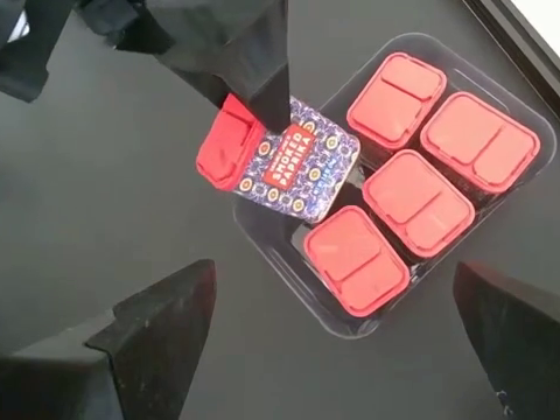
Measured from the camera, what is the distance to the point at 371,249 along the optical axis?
239 mm

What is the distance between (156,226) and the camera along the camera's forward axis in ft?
1.285

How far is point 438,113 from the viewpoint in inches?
9.65

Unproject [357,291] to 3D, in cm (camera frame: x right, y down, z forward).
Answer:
(4.9, 5.1, 23.7)

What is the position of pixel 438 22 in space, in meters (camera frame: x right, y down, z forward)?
(0.149, -0.177, 0.348)

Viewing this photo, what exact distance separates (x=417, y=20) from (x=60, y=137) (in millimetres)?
412

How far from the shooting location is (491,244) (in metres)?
0.297

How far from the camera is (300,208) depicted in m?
0.226

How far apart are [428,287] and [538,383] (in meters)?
0.245

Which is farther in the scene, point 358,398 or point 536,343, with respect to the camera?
point 358,398

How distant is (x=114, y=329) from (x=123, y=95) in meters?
0.431

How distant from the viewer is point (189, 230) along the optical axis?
0.380m

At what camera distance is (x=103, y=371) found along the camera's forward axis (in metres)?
0.057

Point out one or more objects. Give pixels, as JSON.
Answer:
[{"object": "clear tray", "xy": [313, 286]}]

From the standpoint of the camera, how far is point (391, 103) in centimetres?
25.6

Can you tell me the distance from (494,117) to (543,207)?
110 millimetres

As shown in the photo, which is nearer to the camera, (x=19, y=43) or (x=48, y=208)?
(x=19, y=43)

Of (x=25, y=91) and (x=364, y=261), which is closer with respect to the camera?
(x=25, y=91)
